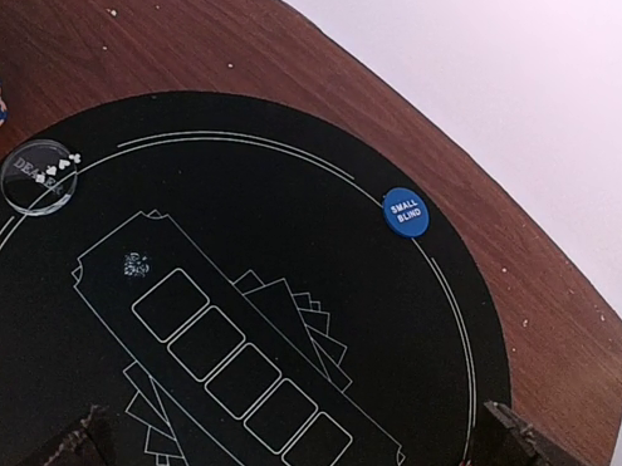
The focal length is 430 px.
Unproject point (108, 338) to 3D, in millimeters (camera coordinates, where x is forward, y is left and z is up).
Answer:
(250, 130, -70)

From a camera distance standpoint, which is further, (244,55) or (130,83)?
(244,55)

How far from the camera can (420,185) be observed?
0.408m

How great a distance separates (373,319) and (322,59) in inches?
10.90

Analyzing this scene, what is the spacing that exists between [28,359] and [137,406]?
7.8 centimetres

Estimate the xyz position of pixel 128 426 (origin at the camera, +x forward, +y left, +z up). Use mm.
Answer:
(233, 112, -123)

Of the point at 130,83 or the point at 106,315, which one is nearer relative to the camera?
the point at 106,315

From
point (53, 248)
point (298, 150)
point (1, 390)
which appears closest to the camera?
point (1, 390)

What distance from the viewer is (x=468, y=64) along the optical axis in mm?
393

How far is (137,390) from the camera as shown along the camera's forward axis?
244mm

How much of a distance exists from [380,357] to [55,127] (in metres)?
0.313

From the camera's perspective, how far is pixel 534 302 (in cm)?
40.7

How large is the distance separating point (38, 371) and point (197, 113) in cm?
23.9

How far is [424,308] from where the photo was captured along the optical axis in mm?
349

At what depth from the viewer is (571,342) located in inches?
16.01

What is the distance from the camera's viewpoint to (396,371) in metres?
0.317

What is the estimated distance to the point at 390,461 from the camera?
0.934ft

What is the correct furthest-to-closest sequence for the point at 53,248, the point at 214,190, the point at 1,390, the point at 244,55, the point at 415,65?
the point at 415,65, the point at 244,55, the point at 214,190, the point at 53,248, the point at 1,390

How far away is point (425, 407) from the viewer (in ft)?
1.024

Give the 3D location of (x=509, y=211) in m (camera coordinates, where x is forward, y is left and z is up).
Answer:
(0.447, -0.225, 0.022)

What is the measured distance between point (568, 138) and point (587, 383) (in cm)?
27.0

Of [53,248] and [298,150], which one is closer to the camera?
[53,248]

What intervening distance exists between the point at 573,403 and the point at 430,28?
42.3 cm
